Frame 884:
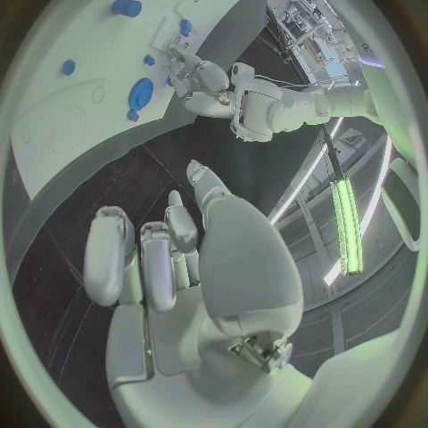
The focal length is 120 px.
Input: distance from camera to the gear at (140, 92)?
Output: approx. 16.6 centimeters
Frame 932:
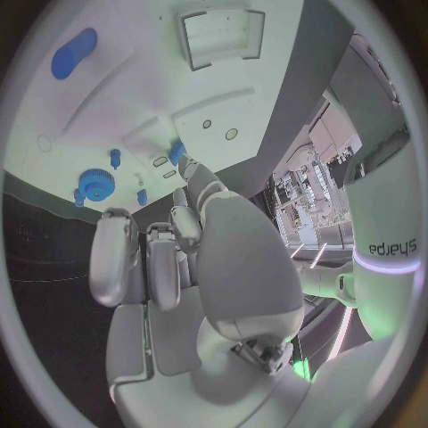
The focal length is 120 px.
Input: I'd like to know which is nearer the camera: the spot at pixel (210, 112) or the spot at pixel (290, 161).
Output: the spot at pixel (210, 112)
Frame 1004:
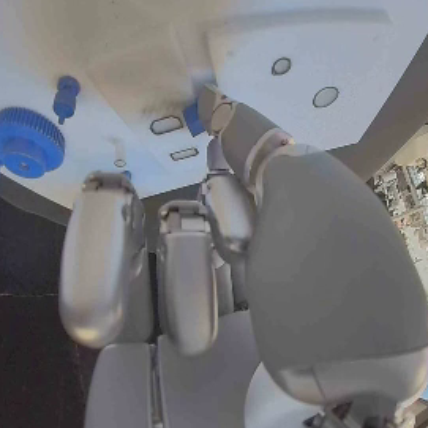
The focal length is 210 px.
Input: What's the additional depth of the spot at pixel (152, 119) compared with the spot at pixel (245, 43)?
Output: approx. 4.3 centimeters
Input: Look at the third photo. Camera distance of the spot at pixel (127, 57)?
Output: approx. 9.6 centimeters
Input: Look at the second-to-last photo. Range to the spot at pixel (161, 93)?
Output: approx. 9.6 centimeters
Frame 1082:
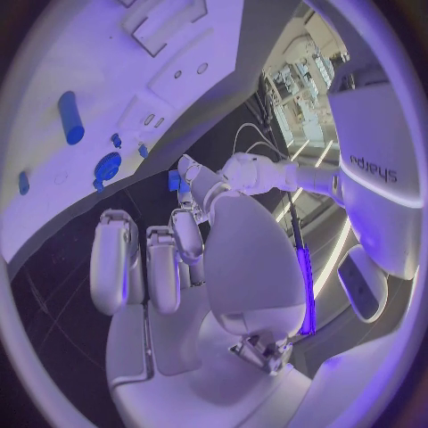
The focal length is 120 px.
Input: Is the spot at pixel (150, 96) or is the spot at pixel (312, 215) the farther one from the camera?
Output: the spot at pixel (312, 215)
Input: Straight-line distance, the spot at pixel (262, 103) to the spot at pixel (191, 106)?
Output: approx. 57.4 centimeters
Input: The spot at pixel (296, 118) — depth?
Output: approx. 211.9 centimeters
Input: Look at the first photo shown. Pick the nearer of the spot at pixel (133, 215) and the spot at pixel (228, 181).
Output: the spot at pixel (133, 215)
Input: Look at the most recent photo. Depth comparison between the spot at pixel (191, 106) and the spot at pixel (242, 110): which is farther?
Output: the spot at pixel (242, 110)
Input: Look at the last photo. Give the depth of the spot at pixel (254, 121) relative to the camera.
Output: approx. 62.5 centimeters
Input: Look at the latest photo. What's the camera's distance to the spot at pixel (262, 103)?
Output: approx. 57.2 centimeters
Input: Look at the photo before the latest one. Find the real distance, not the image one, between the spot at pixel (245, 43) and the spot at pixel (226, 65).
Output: approx. 1.6 centimeters
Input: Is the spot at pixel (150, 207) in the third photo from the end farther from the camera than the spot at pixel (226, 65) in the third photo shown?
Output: yes
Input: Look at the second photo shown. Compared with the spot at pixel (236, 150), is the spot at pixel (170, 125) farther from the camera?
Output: no
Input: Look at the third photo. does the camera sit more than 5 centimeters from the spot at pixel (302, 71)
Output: yes
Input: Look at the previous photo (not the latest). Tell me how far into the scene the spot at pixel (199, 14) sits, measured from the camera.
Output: approx. 8.7 centimeters
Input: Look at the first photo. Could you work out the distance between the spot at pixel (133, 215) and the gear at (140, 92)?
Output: approx. 67.5 centimeters
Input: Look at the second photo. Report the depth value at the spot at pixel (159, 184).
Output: approx. 23.9 centimeters
